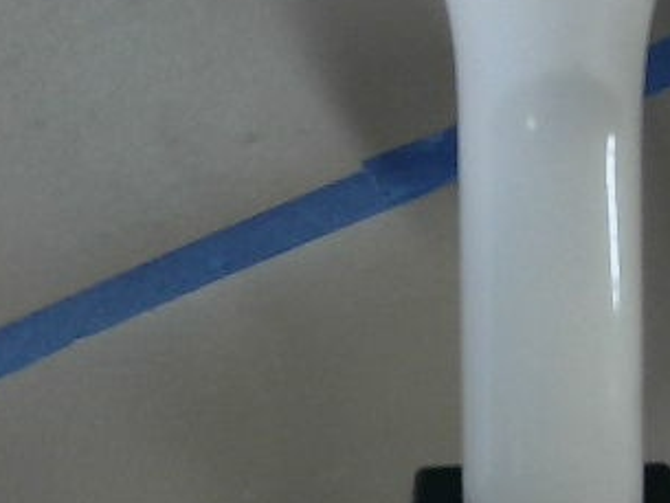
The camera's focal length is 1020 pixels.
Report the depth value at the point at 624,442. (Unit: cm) 13.2 centimetres.
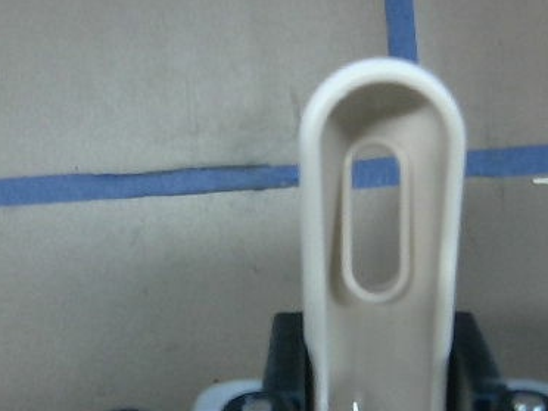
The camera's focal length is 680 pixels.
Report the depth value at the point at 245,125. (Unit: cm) 24.0 centimetres.
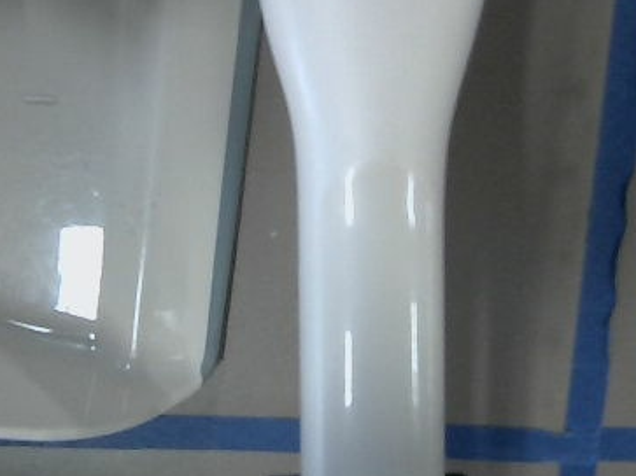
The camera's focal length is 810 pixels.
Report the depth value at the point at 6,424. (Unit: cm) 21.2 centimetres.
